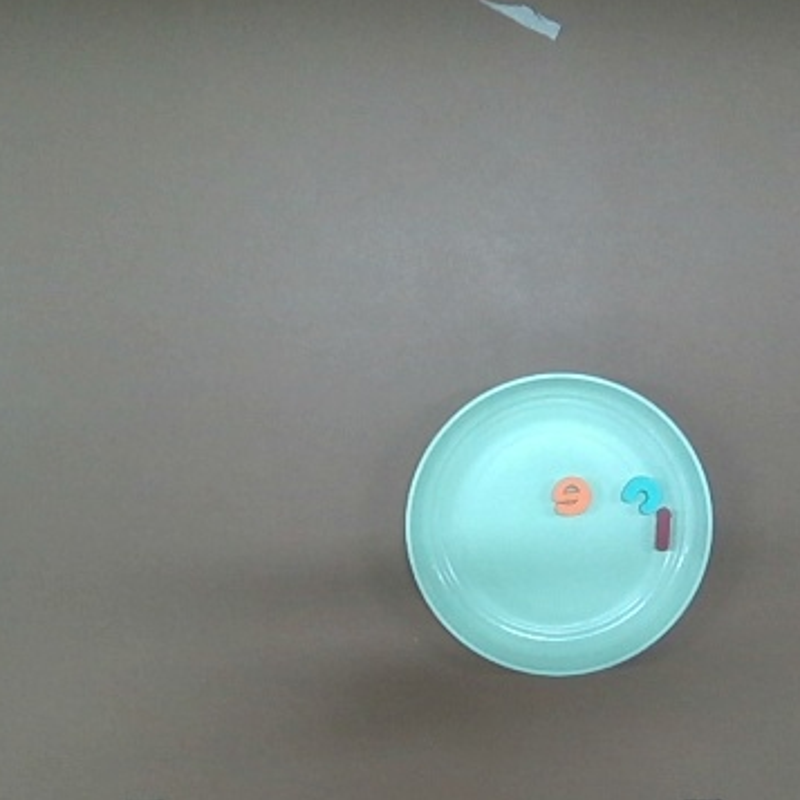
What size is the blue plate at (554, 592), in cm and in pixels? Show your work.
Actual size ≈ 19.6 cm
Opposite edges: (452, 631), (666, 418)
Size in the image = sqrt((666 - 452)^2 + (631 - 418)^2) = 302 px
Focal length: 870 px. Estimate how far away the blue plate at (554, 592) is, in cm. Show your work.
Distance from the camera = focal length * actual size / size in the image = 870 * 19.6 / 302 = 56.5 cm
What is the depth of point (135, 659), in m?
0.59
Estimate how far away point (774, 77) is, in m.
0.55
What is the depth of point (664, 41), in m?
0.55
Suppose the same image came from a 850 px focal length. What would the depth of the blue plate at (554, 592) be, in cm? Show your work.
Distance from the camera = focal length * actual size / size in the image = 850 * 19.6 / 302 = 55.2 cm
